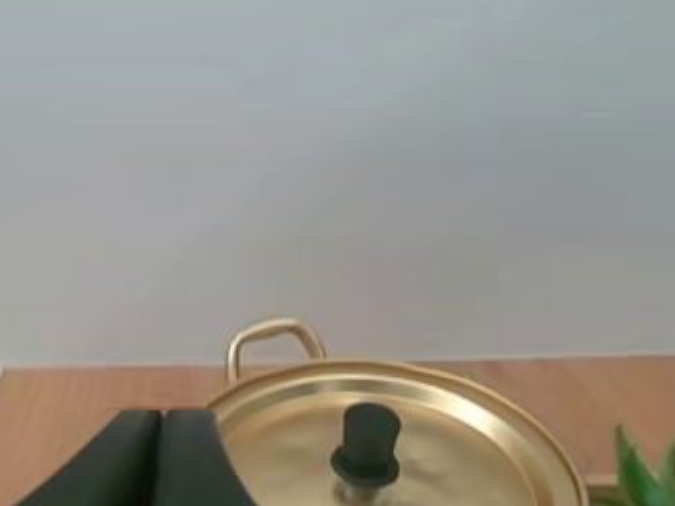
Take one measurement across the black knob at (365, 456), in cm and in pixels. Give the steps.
Physical size ≈ 3.3 cm
Edge pixels: (364, 486), (367, 403)
Size in the image = √((367 − 364)² + (486 − 403)²) = 83 px
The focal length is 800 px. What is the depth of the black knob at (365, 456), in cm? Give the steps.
Depth = focal length × physical size / size in the image = 800 × 3.3 / 83 = 31.8 cm
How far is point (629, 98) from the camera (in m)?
0.470
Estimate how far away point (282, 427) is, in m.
0.358
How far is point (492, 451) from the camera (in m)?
0.346
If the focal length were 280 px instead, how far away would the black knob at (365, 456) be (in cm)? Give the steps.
Depth = focal length × physical size / size in the image = 280 × 3.3 / 83 = 11.1 cm
